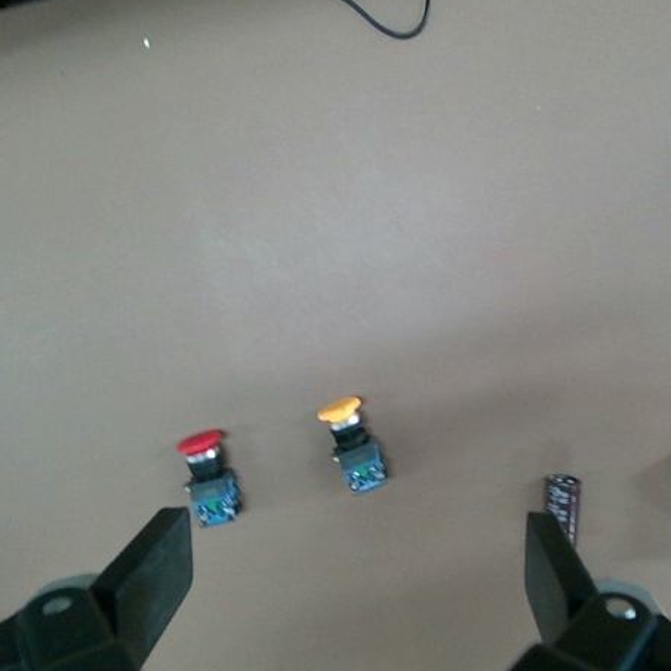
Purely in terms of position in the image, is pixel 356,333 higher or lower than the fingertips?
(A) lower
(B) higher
B
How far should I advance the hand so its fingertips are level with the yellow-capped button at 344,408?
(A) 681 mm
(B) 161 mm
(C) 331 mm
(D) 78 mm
C
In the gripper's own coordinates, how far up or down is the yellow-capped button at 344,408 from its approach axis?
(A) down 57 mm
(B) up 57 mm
A
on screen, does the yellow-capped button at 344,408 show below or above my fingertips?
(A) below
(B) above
B
